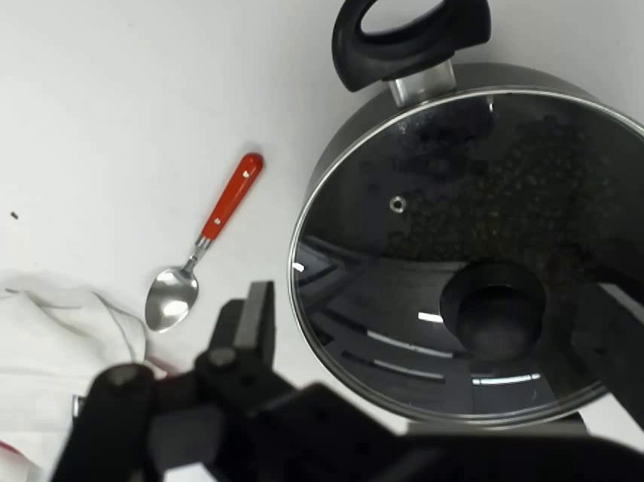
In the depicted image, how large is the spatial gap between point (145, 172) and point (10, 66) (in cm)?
12.2

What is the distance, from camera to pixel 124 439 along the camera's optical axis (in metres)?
0.092

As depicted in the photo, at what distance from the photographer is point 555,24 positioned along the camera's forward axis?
0.373m

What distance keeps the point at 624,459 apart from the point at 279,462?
5.5cm

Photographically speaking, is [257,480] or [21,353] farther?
[21,353]

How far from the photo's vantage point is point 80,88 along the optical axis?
0.416 m

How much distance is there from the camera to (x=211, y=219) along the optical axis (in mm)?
458

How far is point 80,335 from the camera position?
508 mm

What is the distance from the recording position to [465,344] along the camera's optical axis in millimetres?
322

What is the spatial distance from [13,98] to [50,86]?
33 mm

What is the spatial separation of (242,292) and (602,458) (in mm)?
422

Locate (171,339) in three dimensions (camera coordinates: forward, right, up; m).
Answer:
(0.527, -0.144, -0.094)

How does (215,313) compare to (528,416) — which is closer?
(528,416)

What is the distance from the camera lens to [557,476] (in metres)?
0.087

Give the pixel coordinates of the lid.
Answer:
[515,194]

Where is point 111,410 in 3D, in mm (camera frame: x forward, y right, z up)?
(99, -38, -31)

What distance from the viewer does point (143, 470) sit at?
0.090 m

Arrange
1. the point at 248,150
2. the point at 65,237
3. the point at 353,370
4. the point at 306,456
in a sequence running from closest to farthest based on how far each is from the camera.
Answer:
1. the point at 306,456
2. the point at 353,370
3. the point at 248,150
4. the point at 65,237
